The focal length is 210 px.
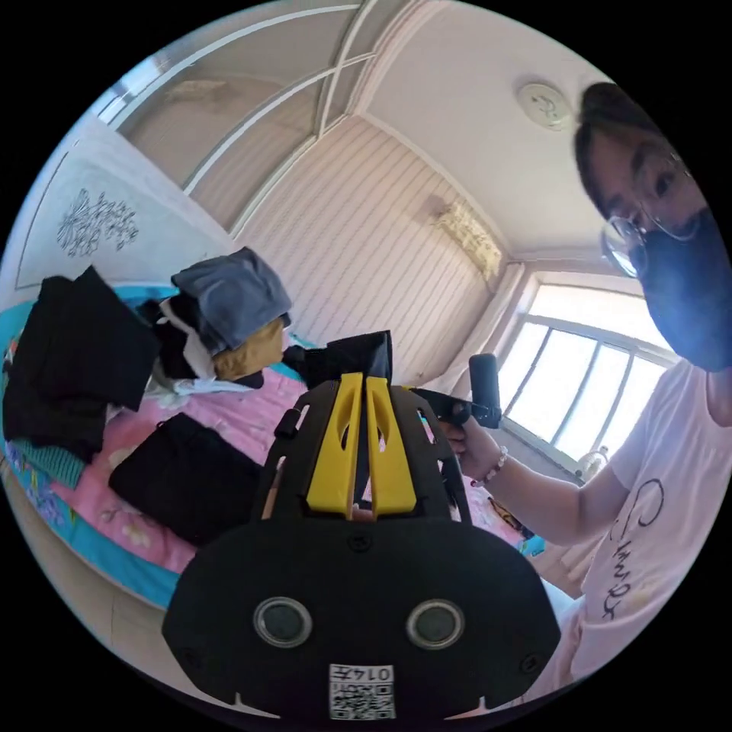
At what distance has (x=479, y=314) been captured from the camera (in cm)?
261.9

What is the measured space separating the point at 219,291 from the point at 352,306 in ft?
6.06

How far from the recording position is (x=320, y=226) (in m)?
1.79

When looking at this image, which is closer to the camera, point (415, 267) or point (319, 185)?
point (319, 185)

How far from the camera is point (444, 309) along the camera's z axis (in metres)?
2.47

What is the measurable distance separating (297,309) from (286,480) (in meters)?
2.16

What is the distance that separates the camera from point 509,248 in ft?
7.77

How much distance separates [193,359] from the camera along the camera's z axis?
37.6cm

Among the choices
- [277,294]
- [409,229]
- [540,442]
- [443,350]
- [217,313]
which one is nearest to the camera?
[217,313]

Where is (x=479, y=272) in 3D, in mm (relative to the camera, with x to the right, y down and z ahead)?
(1468, -1331, 2422)

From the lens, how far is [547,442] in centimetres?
154.2

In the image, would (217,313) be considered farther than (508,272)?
No

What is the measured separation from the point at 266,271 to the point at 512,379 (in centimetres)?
261.5

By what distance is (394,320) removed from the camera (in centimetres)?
233.7

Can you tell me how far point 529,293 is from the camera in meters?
2.24

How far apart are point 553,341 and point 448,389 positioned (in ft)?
4.58

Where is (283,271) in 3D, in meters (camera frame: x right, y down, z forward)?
(-0.825, -0.985, 1.844)

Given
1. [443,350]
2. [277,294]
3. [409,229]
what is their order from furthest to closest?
1. [443,350]
2. [409,229]
3. [277,294]

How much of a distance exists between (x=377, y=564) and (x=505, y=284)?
10.637ft

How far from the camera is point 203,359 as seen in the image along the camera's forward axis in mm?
381

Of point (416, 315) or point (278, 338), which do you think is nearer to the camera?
point (278, 338)

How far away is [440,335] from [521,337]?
1084mm

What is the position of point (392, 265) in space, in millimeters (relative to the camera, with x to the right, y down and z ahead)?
(255, -1159, 2129)
